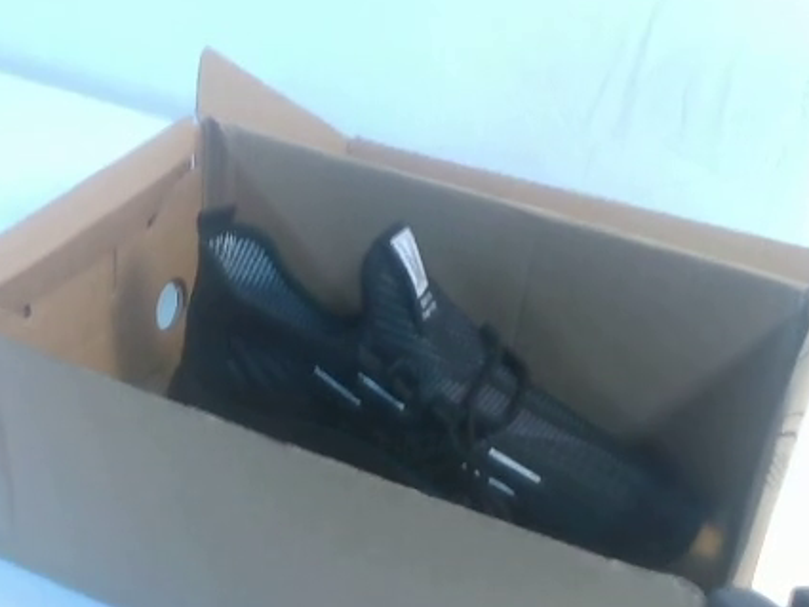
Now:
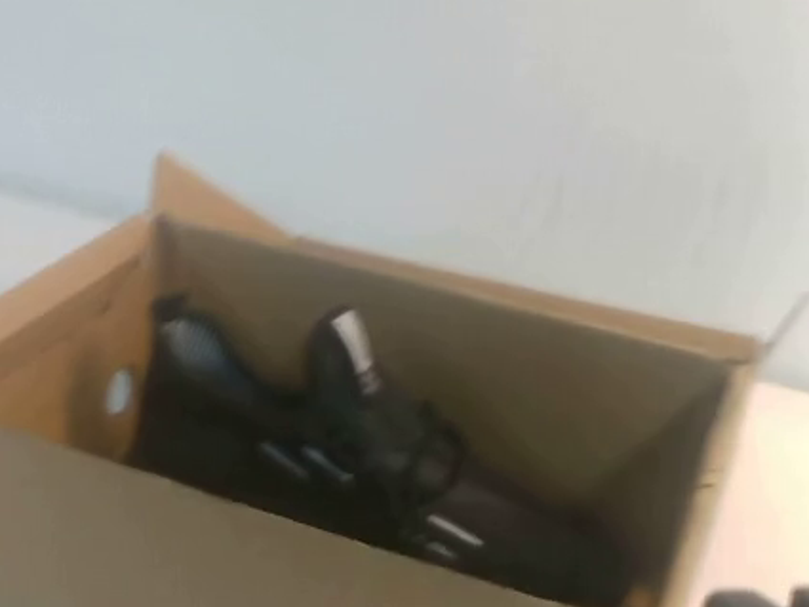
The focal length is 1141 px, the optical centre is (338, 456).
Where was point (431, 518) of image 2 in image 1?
[490, 452]
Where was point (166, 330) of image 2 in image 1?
[214, 245]
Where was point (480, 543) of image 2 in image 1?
[539, 479]
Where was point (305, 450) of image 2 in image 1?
[359, 376]
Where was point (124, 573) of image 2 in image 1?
[170, 509]
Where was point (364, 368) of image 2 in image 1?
[421, 291]
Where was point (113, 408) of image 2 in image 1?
[161, 323]
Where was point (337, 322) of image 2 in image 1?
[394, 242]
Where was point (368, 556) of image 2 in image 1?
[424, 505]
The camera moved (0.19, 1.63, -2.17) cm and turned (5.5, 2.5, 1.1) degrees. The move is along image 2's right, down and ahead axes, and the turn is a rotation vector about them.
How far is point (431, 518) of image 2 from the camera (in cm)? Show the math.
In image 1: (490, 452)
Lens distortion: small
Without the rotation = (490, 452) rotated by (-5.5, -2.5, -1.1) degrees = (441, 559)
Disparity in y = 559 − 518 = 41 px
Pixels from centre = 559 − 456 = 103 px
Depth = (focal length × move down − pixels from centre × move ahead) ÷ disparity = (1141 × 1.63 − 103 × (-2.17)) ÷ 41 = (1859.83 − (-223.51)) ÷ 41 = 2083.34 ÷ 41 = 50.8 cm
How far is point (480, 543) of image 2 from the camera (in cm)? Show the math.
In image 1: (539, 479)
Lens distortion: small
Without the rotation = (539, 479) rotated by (-5.5, -2.5, -1.1) degrees = (491, 585)
Disparity in y = 585 − 543 = 42 px
Pixels from centre = 585 − 456 = 129 px
Depth = (focal length × move down − pixels from centre × move ahead) ÷ disparity = (1141 × 1.63 − 129 × (-2.17)) ÷ 42 = (1859.83 − (-279.93)) ÷ 42 = 2139.76 ÷ 42 = 50.9 cm
